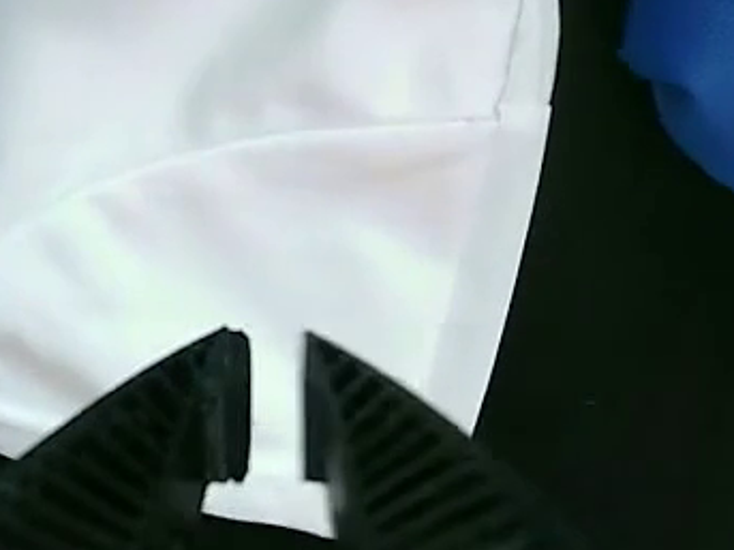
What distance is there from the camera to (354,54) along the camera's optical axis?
8.50 inches

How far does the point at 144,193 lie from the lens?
0.221 m

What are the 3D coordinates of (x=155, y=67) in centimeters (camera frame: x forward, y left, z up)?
(21.6, 4.8, 4.7)

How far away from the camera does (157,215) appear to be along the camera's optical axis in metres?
0.222

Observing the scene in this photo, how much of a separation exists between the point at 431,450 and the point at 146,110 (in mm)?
135

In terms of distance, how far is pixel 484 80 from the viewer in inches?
8.70

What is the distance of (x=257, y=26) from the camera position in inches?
8.50

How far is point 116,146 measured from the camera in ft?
0.716

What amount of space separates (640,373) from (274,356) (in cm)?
8.9

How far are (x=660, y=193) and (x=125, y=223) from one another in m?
0.125

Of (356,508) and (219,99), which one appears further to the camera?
(219,99)

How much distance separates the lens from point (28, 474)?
101 mm

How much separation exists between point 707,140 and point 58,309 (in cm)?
14.8

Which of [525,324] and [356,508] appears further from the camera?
[525,324]

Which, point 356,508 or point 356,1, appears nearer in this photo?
point 356,508

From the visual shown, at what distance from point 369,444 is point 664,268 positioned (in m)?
0.146

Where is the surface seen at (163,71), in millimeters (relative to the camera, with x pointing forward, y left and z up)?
(217, 46, 46)

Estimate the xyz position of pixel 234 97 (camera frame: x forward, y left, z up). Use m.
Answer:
(0.218, 0.030, 0.041)

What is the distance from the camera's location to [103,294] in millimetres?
224

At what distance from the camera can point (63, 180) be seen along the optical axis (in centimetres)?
21.8
